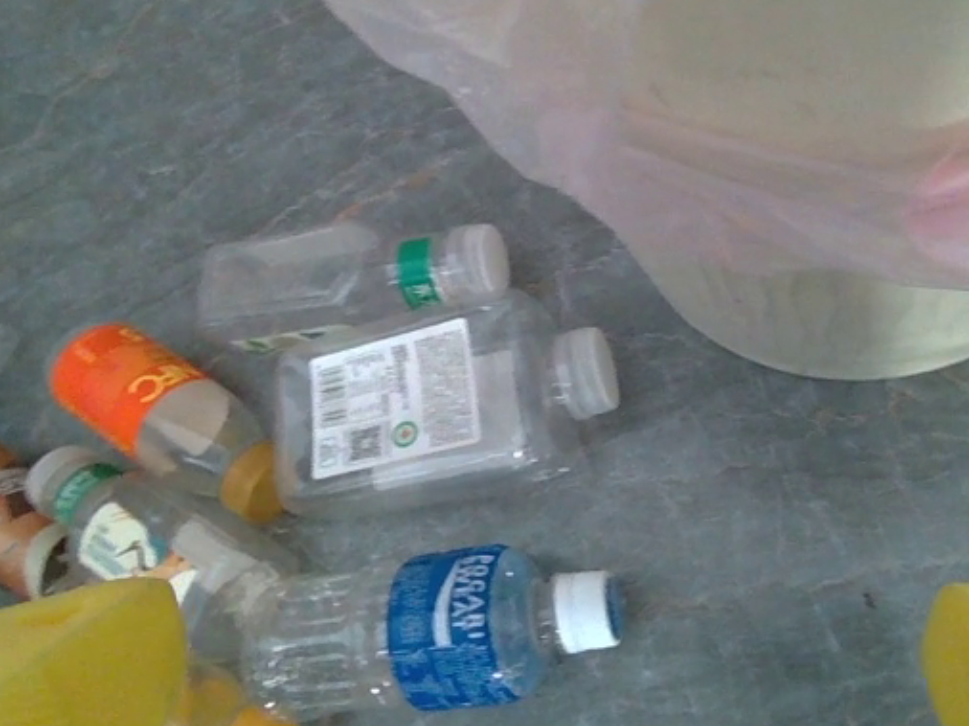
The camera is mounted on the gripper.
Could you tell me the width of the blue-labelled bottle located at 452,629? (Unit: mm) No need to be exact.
60 millimetres.
